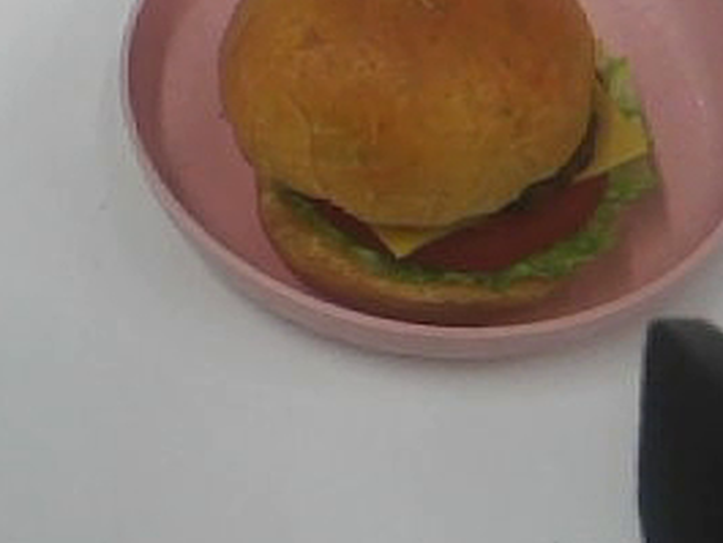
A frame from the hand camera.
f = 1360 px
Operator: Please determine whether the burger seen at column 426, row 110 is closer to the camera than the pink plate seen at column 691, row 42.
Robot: Yes
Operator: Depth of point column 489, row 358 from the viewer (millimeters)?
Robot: Approximately 417 millimeters
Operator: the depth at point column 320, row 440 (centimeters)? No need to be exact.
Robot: Approximately 40 centimeters
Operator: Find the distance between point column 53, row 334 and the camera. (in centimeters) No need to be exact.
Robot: Approximately 42 centimeters
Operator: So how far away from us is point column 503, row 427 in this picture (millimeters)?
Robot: Approximately 406 millimeters
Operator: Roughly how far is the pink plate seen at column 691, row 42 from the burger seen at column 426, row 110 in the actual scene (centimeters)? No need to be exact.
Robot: Approximately 15 centimeters
